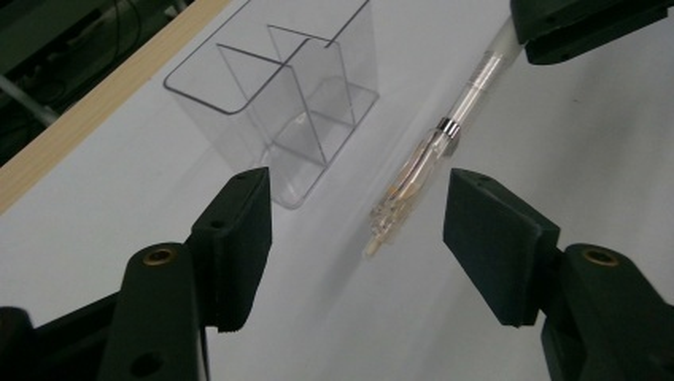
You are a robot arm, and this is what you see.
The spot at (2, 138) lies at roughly 145.9 centimetres from the camera.
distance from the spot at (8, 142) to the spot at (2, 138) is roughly 5.1 centimetres
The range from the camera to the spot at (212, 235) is 7.4 centimetres.
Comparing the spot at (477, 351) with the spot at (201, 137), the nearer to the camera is the spot at (477, 351).
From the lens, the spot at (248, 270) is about 8.3 centimetres away.
